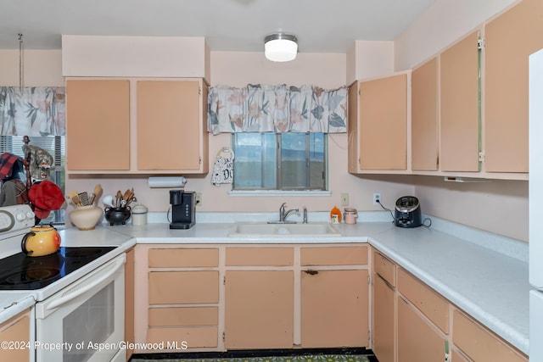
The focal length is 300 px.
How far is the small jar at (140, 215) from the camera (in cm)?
253.3
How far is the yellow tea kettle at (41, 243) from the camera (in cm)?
162.7
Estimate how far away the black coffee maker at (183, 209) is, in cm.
245.9
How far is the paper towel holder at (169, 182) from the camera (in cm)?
257.8
